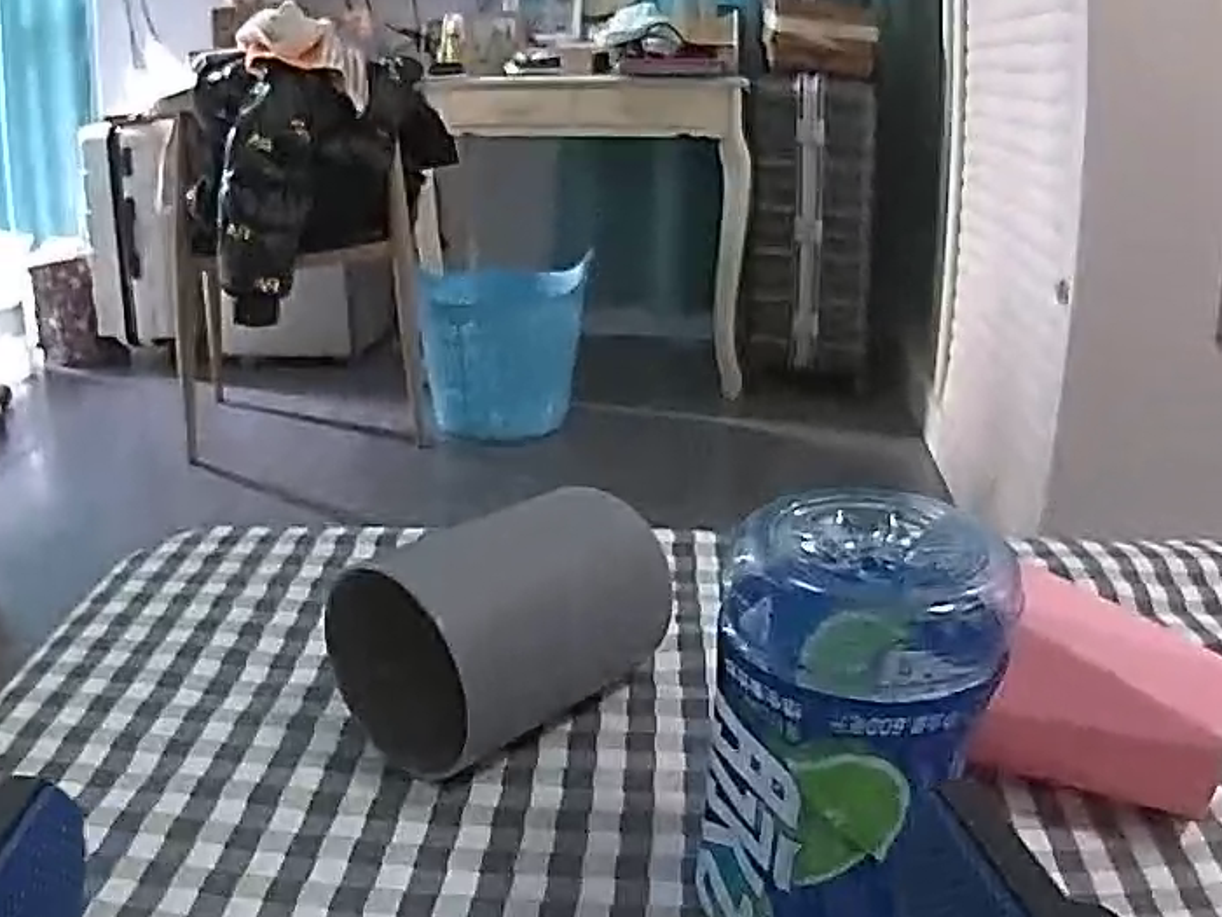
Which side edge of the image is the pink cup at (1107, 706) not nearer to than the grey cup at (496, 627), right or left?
left
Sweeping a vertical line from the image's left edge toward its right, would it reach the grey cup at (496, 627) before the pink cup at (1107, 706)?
yes
